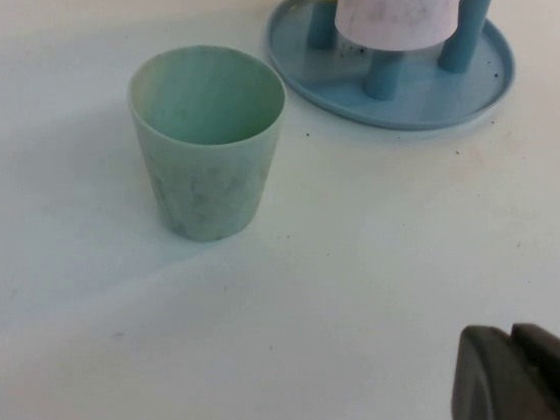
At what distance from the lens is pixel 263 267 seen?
331 mm

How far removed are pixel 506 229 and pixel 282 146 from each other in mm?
145

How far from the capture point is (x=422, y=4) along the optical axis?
35.3 cm

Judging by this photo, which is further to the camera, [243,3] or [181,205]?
[243,3]

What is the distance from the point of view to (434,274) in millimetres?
336

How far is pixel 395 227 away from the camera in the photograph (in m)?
0.35

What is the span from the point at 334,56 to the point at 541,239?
19.9 centimetres

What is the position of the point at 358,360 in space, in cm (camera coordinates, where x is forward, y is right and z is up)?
(30.0, 3.8, -7.4)

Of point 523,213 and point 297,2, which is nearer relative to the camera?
point 523,213

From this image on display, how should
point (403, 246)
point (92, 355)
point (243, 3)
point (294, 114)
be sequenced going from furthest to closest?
point (243, 3) → point (294, 114) → point (403, 246) → point (92, 355)

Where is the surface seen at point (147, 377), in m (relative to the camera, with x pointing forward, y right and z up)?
(0.286, -0.062, -0.079)

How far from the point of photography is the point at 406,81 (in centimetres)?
44.4

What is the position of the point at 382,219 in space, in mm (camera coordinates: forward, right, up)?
(359, 60, -6)

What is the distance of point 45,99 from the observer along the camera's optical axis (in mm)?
408

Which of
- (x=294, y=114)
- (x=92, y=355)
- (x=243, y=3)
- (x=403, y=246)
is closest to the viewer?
(x=92, y=355)

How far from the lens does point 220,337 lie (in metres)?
0.30

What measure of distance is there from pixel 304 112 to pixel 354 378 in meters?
0.19

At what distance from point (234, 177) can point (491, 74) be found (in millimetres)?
255

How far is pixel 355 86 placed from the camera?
43.7 cm

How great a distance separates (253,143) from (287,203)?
88 mm

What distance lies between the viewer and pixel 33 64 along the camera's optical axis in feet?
1.41

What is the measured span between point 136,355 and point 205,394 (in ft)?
0.13

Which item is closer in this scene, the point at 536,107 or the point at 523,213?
the point at 523,213
